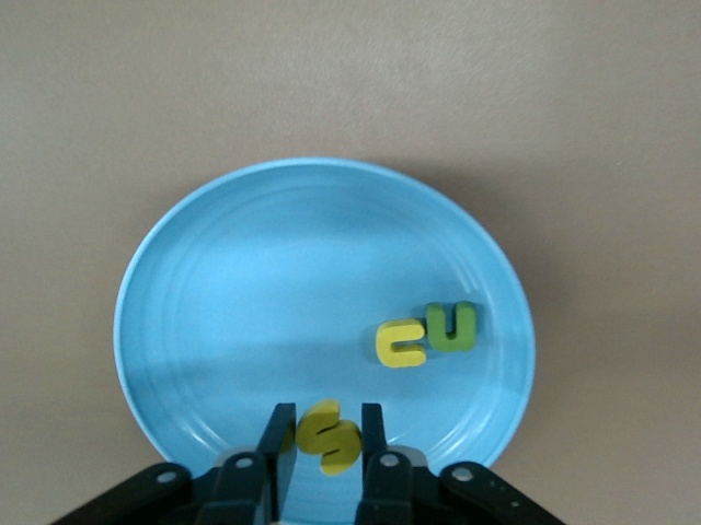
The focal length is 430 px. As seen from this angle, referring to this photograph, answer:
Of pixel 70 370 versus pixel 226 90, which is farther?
pixel 70 370

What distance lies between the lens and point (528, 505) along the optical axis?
0.097m

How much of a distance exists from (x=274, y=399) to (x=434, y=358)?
0.088 meters

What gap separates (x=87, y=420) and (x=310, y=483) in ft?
0.441

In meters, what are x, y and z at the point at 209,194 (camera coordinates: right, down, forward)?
(-0.061, -0.031, 0.179)

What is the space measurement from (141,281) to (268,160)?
0.081m

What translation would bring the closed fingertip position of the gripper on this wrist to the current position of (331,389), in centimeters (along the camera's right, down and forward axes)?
(-0.2, 0.3, 6.1)

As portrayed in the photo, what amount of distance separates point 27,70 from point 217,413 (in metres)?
0.187

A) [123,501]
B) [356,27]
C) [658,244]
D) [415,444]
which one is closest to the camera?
[123,501]

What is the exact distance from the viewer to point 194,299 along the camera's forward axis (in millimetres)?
211

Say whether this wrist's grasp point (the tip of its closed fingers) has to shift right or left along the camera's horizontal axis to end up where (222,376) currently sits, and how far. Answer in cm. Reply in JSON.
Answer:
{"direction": "left", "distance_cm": 5.9}

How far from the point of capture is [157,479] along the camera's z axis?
10.7cm

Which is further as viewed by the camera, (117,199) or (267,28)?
(117,199)

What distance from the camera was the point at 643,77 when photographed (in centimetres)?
18.1

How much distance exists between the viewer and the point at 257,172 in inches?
6.96

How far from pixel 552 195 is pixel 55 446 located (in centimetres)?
30.9

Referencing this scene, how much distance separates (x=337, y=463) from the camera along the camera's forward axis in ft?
0.465

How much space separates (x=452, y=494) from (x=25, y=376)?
247 mm

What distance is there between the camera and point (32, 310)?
22.4 centimetres

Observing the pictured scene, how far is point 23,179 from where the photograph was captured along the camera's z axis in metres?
0.203

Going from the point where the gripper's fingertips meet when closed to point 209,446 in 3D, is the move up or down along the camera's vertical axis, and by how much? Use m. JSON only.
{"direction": "down", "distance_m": 0.037}

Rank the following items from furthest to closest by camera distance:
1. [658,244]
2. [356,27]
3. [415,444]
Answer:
[415,444], [658,244], [356,27]

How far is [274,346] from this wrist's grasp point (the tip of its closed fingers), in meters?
0.067

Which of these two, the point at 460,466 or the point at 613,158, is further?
the point at 613,158

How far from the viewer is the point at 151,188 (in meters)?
0.203

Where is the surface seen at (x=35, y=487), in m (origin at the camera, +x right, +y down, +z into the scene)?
(-0.196, 0.135, 0.259)

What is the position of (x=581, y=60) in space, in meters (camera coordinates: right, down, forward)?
(0.097, -0.089, 0.180)
